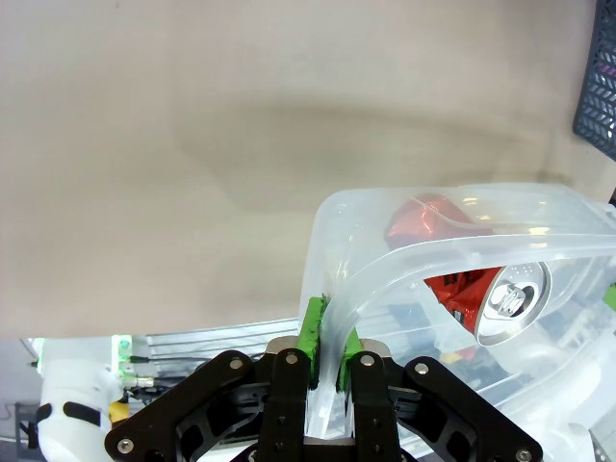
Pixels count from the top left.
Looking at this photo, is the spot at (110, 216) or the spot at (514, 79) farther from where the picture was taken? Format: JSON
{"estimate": "spot at (514, 79)"}

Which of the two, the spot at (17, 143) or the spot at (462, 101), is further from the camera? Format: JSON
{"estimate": "spot at (462, 101)"}

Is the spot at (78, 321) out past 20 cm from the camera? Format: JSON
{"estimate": true}

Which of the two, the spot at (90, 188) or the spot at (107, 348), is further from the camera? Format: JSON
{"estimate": "spot at (107, 348)"}

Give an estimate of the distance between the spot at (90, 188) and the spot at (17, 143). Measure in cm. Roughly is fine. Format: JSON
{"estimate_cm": 8}

